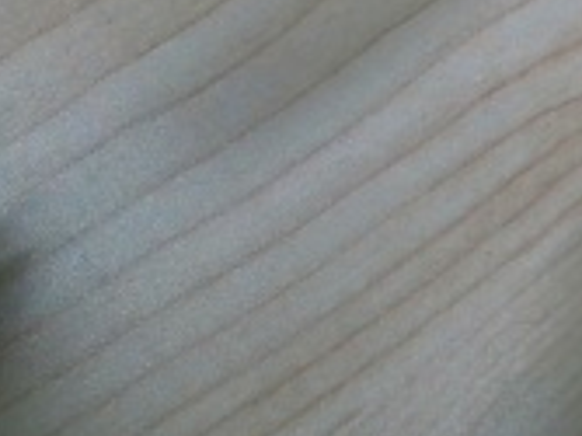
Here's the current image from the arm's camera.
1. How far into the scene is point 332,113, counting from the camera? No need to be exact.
It's about 11 centimeters away.
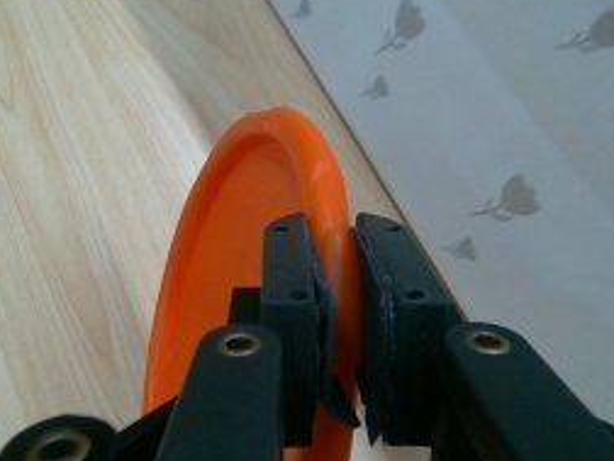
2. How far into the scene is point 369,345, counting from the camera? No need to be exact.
It's about 9 centimeters away.
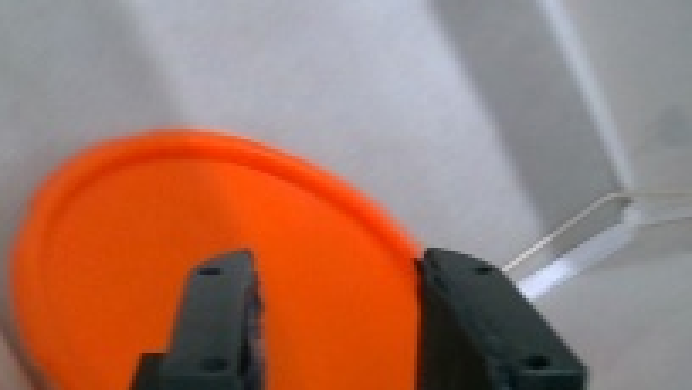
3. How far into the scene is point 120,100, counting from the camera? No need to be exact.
It's about 27 centimeters away.
